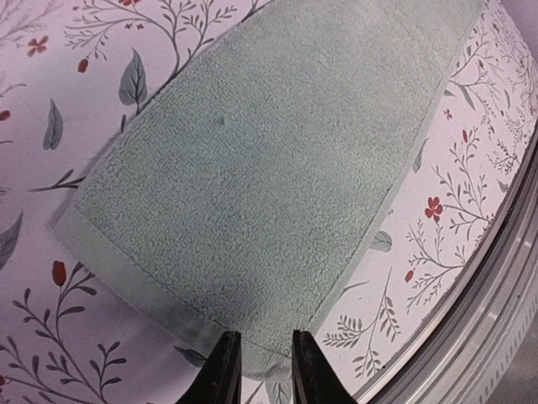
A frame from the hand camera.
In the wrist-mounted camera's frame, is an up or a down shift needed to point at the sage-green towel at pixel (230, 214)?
Up.
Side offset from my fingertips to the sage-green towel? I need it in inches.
0.7 inches to the left.
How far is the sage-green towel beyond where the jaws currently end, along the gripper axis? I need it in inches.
2.0 inches.
